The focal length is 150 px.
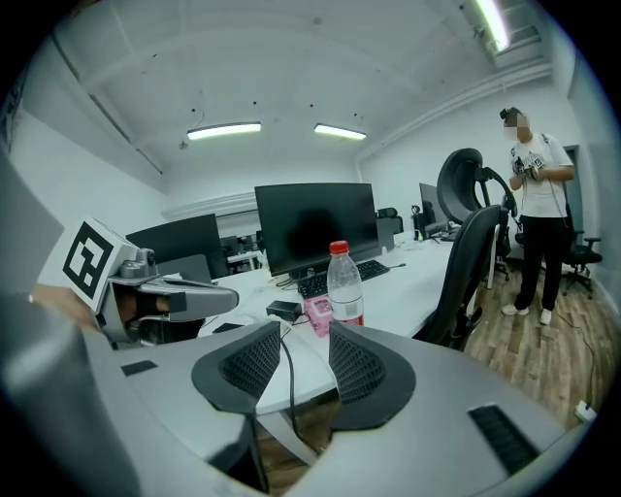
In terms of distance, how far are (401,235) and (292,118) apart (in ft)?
9.272

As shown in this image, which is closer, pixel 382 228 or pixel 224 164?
pixel 382 228

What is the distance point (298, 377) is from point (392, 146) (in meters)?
4.025

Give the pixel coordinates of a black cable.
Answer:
(291, 378)

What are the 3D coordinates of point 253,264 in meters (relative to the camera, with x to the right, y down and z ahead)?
(-1.244, 0.301, 3.169)

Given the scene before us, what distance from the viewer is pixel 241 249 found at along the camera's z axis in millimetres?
3077

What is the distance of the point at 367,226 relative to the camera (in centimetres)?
74.0

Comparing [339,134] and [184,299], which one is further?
[339,134]

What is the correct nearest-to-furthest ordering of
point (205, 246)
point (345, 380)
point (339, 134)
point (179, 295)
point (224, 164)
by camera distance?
point (345, 380) → point (179, 295) → point (205, 246) → point (339, 134) → point (224, 164)

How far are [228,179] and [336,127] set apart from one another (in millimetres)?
2372

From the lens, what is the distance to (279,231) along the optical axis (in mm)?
566

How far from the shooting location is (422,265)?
2.024ft

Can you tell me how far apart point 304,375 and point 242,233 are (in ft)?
10.838

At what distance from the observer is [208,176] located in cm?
257.2

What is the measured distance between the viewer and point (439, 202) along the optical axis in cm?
24.4

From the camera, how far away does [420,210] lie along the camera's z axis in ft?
8.169

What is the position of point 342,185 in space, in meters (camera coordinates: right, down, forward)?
(0.156, -0.311, 0.656)

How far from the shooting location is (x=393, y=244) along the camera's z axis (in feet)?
3.258
